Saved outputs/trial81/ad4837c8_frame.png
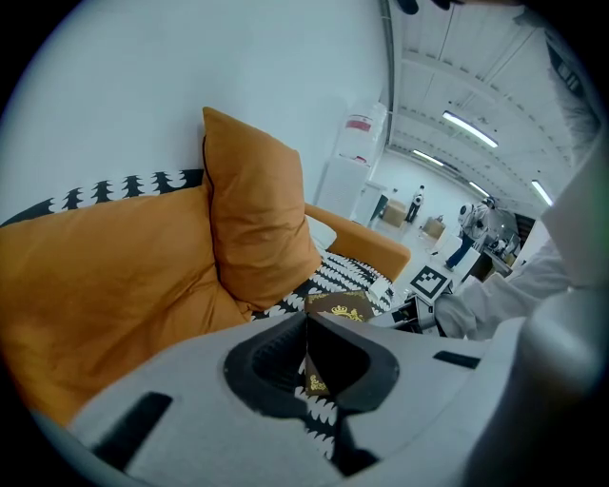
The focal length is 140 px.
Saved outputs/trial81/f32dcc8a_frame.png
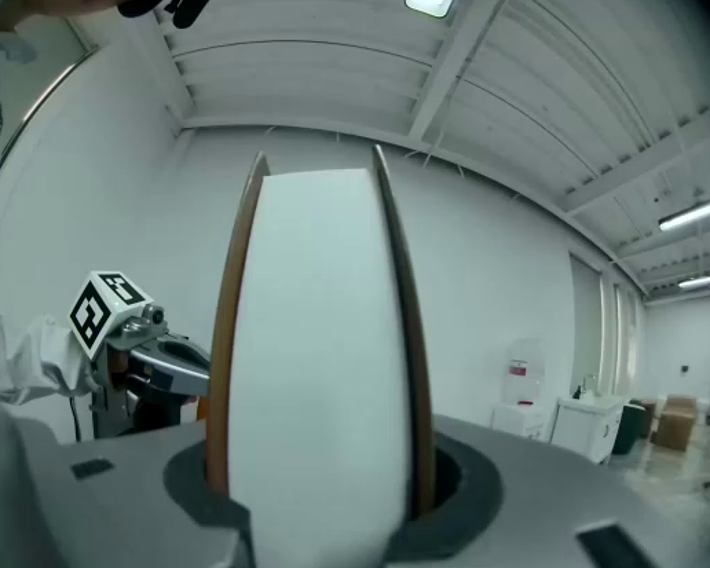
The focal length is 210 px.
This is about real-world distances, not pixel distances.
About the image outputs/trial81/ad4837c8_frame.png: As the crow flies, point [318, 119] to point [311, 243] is 711 mm.
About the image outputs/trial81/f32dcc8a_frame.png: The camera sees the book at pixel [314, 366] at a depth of 64 mm.
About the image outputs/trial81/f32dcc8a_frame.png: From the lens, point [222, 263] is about 1182 mm away.
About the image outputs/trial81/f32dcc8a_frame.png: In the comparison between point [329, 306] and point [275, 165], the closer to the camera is point [329, 306].
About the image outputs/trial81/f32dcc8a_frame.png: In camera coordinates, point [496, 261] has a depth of 1554 mm.
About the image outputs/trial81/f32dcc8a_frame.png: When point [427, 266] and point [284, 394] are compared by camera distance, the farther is point [427, 266].
